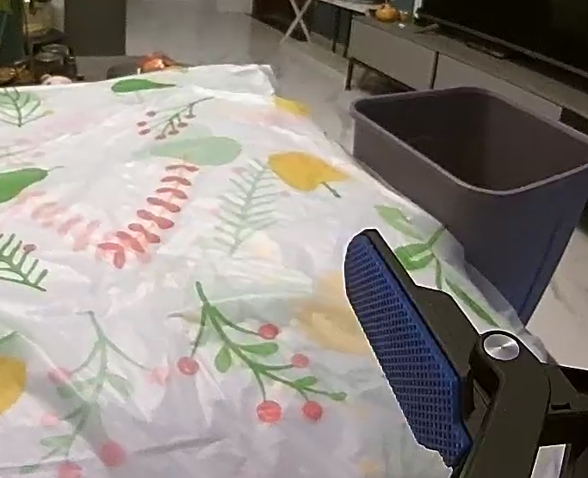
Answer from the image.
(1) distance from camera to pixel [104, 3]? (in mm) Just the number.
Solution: 2017
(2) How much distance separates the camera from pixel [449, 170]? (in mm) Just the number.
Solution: 666
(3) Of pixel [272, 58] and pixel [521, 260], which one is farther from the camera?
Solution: pixel [272, 58]
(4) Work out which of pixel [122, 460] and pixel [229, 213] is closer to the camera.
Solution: pixel [122, 460]
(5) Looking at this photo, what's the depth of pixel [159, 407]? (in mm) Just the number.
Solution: 262
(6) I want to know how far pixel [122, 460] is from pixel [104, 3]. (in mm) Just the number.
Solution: 2238
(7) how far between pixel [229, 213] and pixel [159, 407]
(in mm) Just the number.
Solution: 171
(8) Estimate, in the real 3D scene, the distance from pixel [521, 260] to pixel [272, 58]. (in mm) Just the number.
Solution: 2853
